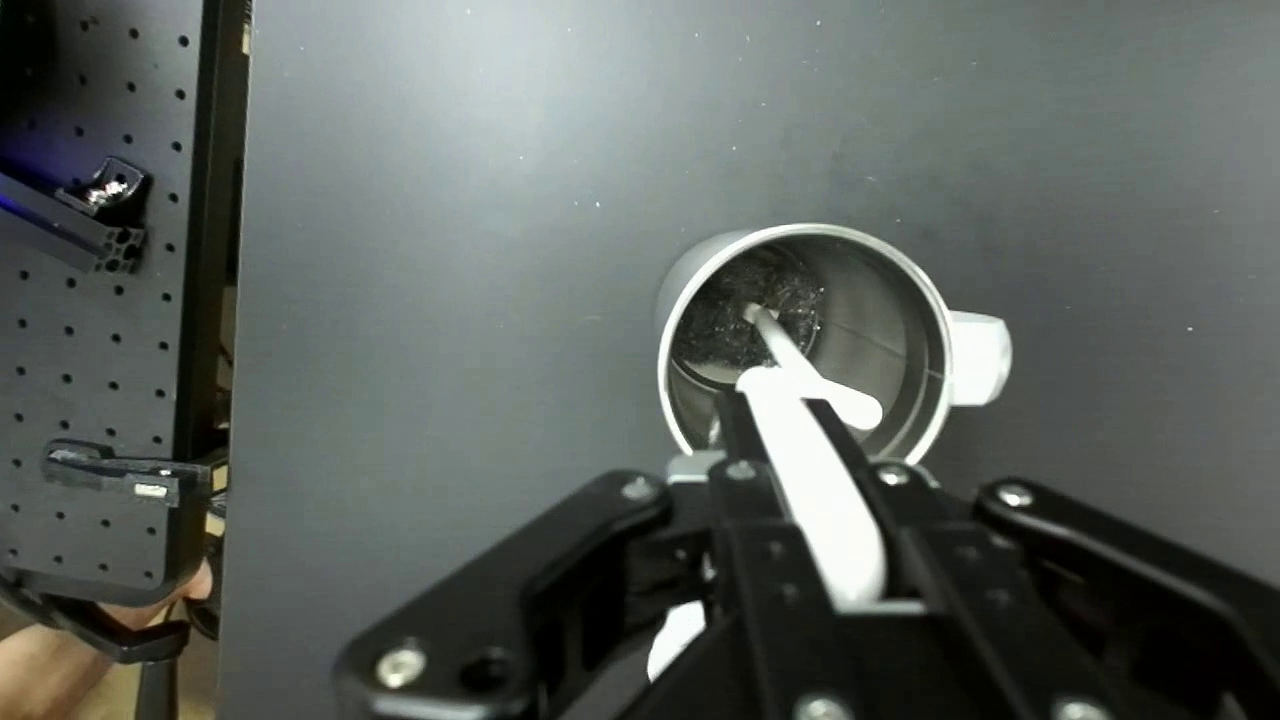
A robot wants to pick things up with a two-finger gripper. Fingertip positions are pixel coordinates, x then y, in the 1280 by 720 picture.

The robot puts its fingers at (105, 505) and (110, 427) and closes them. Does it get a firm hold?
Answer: Yes

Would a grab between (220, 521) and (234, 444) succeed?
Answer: No

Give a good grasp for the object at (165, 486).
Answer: [[133, 430], [146, 508]]

